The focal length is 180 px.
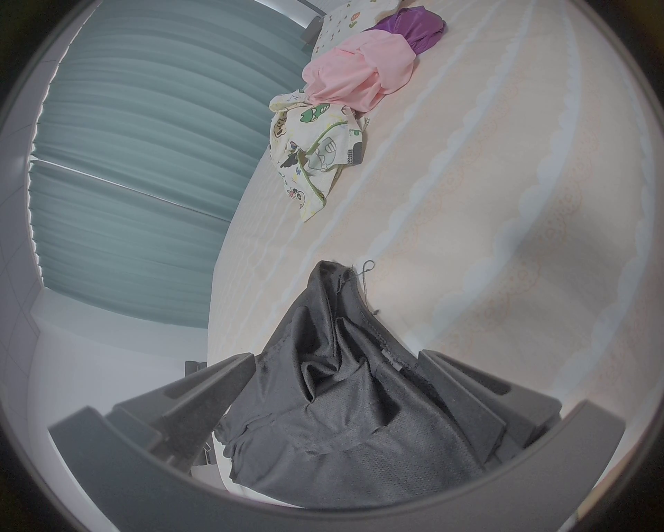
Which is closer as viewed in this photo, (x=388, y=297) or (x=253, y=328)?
(x=388, y=297)

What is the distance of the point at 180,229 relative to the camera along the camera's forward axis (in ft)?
4.225

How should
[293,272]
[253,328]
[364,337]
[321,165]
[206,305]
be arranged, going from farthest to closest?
[206,305] > [253,328] > [293,272] > [321,165] > [364,337]

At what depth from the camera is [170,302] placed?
5.389ft

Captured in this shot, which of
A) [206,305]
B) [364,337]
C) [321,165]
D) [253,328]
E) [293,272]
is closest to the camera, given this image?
[364,337]

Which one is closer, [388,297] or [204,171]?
[388,297]

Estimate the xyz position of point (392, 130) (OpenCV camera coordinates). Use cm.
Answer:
(7.0, -15.6, 17.0)

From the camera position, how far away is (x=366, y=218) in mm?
170

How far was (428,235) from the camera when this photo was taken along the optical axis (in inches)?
4.68

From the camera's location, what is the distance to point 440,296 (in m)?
0.103

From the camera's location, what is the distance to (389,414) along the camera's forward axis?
0.315ft

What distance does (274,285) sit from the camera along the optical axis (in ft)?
0.964

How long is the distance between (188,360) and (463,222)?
265.8cm

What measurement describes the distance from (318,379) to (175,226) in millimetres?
1812

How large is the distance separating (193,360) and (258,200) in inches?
89.75

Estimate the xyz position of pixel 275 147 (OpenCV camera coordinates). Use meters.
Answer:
(-0.111, -0.234, 0.304)

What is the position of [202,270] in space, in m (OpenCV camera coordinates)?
(-1.342, 0.040, 1.617)

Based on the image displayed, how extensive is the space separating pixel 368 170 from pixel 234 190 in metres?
1.523

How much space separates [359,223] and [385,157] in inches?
3.13

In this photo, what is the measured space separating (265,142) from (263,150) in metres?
0.063

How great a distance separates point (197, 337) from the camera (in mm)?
1930

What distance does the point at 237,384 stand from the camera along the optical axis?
0.229ft
